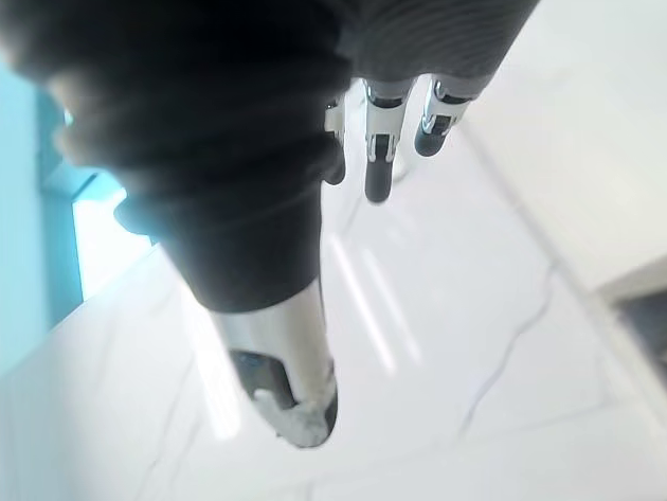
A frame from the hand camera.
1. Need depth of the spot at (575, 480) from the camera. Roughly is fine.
0.51 m
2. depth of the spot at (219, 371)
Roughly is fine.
0.87 m
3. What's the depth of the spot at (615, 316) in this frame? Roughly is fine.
0.41 m
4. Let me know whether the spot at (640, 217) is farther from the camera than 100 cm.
no
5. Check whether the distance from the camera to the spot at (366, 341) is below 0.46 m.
no
